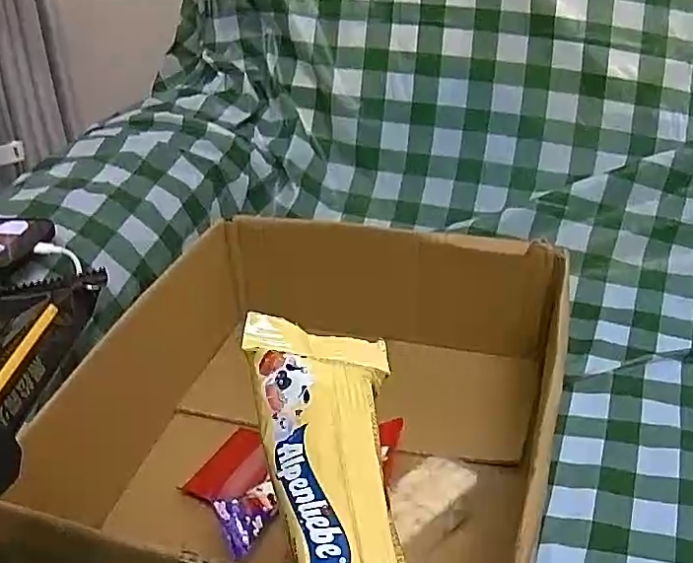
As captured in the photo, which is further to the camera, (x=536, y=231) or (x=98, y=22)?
(x=98, y=22)

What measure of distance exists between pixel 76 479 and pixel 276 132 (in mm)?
514

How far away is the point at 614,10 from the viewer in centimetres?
71.6

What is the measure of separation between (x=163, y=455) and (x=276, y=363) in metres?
0.374

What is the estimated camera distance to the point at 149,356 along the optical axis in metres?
0.506

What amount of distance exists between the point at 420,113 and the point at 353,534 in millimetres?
724

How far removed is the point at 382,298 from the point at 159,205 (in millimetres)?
229

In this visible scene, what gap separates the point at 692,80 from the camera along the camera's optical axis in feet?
2.303

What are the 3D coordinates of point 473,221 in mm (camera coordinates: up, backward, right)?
(63, -749, 128)

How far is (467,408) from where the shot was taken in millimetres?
529

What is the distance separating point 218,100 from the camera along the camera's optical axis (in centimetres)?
81.9

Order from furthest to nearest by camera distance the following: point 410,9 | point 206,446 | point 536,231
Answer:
point 410,9
point 536,231
point 206,446

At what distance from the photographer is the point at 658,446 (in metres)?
0.514

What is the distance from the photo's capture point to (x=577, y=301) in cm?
69.2

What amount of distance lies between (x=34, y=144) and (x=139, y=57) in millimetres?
218

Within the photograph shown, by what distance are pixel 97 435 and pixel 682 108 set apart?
25.16 inches

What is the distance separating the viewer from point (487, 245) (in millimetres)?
550

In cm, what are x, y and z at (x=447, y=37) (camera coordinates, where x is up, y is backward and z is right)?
(27.3, -78.5, 10.7)

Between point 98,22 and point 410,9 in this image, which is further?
point 98,22

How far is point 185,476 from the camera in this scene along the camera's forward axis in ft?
1.582

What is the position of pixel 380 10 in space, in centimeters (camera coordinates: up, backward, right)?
(31.0, -80.2, 3.5)

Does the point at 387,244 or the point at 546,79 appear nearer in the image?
the point at 387,244

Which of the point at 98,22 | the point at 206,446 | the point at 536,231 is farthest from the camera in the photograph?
the point at 98,22
